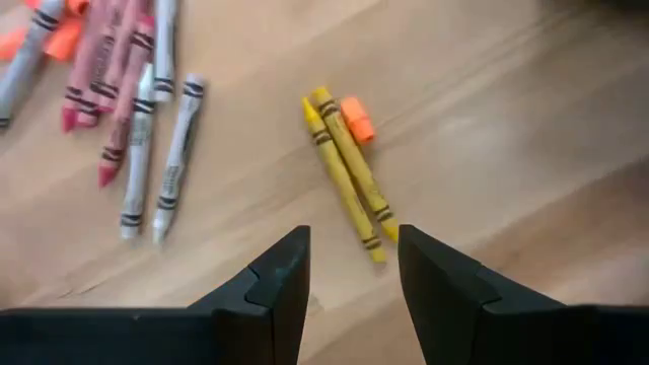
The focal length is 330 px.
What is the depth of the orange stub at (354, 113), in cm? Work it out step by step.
Physical size ≈ 2.6 cm
Endpoints: (346, 97), (369, 142)
Size in the image = sqrt((369 - 346)^2 + (142 - 97)^2) = 51 px
Distance from the camera = focal length * physical size / size in the image = 330 * 2.6 / 51 = 16.8 cm
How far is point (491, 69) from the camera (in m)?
0.171
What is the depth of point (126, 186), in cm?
17.8
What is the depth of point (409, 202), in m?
0.179
